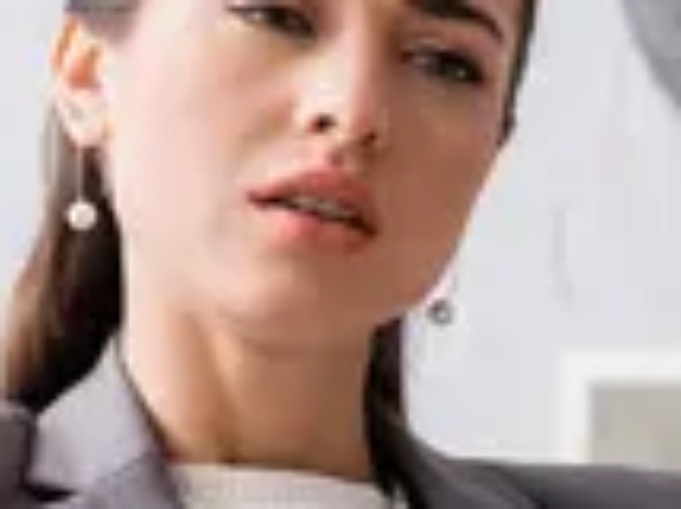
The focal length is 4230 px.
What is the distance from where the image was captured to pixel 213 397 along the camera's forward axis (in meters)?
1.34

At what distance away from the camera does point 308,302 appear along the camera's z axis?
1292 millimetres

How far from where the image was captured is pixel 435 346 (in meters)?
2.94

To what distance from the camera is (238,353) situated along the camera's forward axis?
134cm

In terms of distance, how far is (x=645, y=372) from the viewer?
2596 mm

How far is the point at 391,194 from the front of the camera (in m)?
1.30

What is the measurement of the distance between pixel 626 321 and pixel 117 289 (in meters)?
1.57

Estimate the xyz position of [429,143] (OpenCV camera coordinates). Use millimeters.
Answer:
(28, -34, 1308)

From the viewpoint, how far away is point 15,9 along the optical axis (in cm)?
313

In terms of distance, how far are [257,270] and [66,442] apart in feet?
0.27

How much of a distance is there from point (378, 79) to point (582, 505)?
0.19m

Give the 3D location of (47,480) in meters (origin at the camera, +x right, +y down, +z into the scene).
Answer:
(-0.09, 0.07, 1.29)

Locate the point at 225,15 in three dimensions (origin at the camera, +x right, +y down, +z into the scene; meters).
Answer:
(-0.04, -0.07, 1.32)

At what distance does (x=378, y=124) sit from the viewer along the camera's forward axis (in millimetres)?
1291

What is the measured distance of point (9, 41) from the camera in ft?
10.3
